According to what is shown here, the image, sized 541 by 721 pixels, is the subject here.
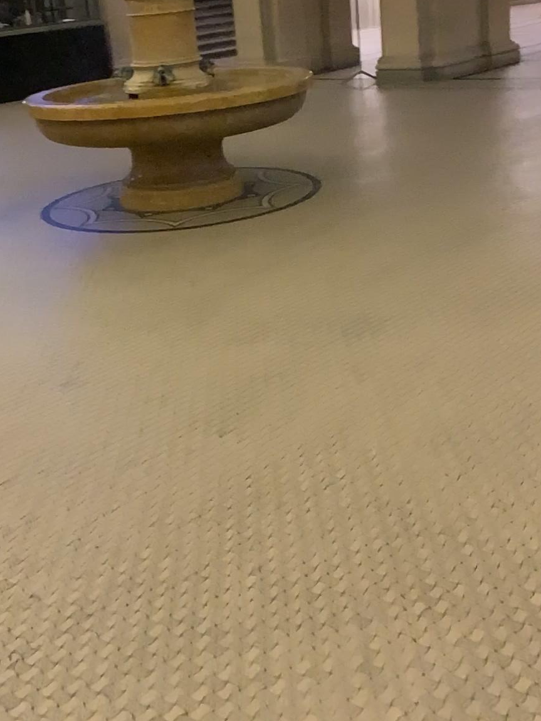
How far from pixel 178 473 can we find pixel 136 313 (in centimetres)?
160

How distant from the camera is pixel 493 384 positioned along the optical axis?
354cm

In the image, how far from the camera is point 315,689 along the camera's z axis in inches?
85.5

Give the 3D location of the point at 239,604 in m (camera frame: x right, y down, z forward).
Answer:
(-0.07, 0.58, 2.47)

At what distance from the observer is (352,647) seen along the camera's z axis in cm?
229

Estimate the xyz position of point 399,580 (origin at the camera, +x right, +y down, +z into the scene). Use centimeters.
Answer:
(31, 53, 250)

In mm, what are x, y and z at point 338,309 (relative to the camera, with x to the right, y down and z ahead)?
(301, -229, 4431)

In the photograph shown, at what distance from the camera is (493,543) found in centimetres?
261

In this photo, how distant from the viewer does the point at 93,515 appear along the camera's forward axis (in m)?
2.92

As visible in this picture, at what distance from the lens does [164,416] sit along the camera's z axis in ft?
11.5

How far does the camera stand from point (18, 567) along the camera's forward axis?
8.86ft

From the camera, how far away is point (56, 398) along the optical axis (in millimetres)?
3759

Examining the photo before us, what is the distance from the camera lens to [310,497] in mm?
2917
